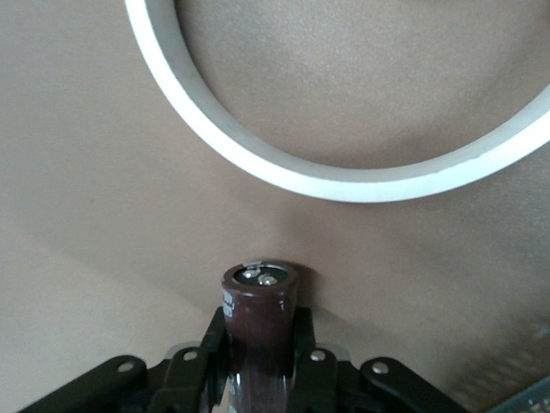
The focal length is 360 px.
Q: Judge whether point (31, 133) lies more than 8.2 cm away from the camera. Return a boolean.
A: true
Q: How far off is the capacitor @ (256, 317) from whoever took this picture?
A: about 13.2 cm
Q: Is point (344, 274) nearer than 9 cm to the camera or not? Return a boolean.
A: false
Q: I need to know: is point (42, 244) nearer the camera than point (200, 142) is? Return a boolean.
A: false
Q: Estimate the camera's range to point (319, 165).
A: about 14.1 cm
Q: How much farther than point (409, 388) is point (316, 224) from the camera?
A: about 5.1 cm
Q: How far does point (31, 133) sit from the capacitor @ (256, 317)?
A: about 14.1 cm
